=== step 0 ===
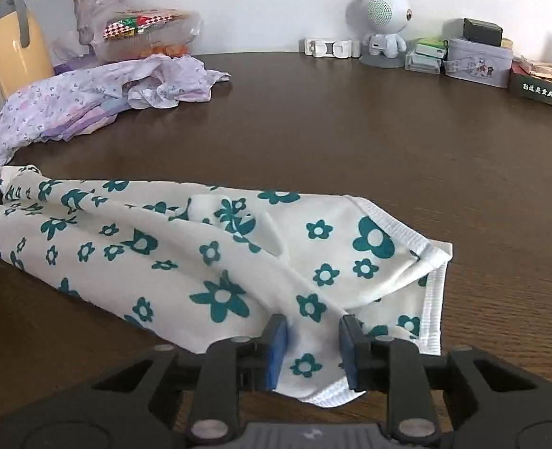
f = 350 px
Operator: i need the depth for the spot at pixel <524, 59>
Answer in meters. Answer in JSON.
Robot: {"value_m": 0.410}
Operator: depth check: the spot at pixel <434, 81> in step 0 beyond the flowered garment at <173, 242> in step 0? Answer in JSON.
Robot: {"value": true}
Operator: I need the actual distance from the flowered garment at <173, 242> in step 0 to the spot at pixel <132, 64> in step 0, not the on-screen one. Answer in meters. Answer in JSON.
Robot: {"value_m": 0.430}
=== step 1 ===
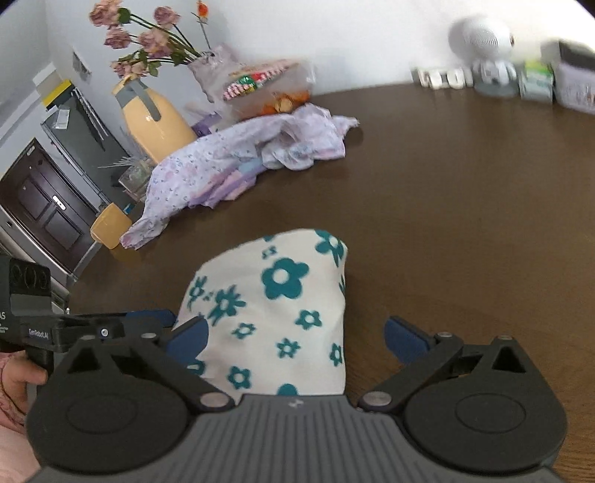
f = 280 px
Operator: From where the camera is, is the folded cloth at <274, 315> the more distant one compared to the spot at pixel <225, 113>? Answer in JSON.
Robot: {"value": false}
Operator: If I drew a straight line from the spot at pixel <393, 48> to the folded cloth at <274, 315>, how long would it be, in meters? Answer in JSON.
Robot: {"value_m": 0.544}
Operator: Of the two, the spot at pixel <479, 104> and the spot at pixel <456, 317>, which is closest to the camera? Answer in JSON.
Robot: {"value": "spot at pixel <456, 317>"}
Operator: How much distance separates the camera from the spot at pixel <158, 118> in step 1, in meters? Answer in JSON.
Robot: {"value_m": 0.572}
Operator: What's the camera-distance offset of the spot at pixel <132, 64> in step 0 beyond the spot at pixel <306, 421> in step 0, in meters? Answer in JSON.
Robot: {"value_m": 0.362}
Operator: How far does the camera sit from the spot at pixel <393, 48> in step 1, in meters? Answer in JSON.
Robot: {"value_m": 0.415}
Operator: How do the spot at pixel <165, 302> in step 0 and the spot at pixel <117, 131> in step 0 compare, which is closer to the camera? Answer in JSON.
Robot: {"value": "spot at pixel <165, 302> in step 0"}
